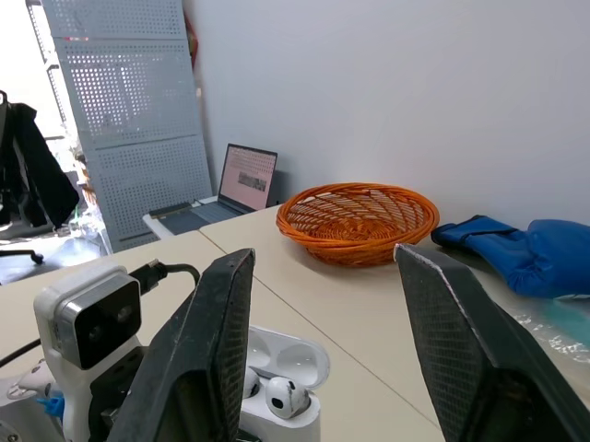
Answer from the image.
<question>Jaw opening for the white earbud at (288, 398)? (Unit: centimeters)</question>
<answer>1.8</answer>
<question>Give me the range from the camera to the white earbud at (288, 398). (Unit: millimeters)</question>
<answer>185</answer>
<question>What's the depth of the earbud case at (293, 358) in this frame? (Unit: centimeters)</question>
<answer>20.3</answer>
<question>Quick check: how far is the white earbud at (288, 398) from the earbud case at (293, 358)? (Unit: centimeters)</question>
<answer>2.3</answer>
